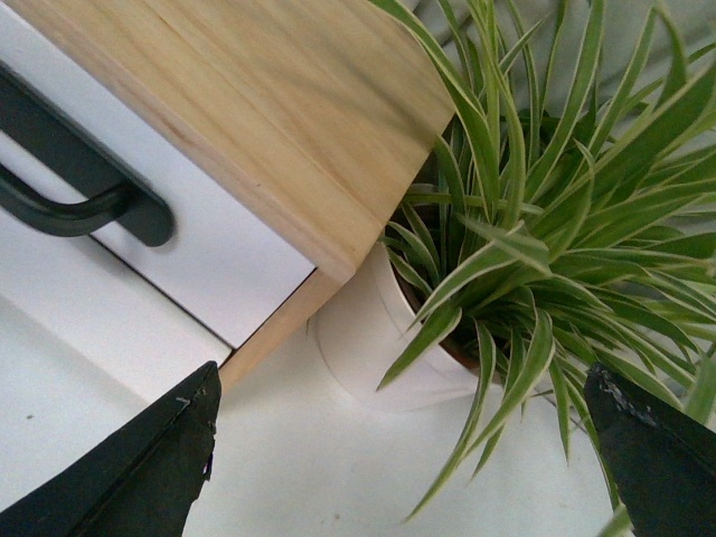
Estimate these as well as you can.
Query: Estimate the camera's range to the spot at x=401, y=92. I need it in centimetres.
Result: 26.8 centimetres
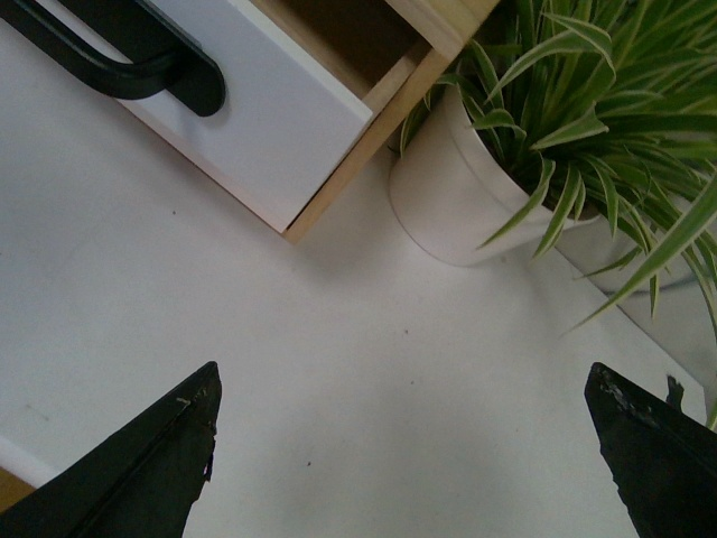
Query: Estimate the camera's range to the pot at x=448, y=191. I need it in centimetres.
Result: 38.0 centimetres
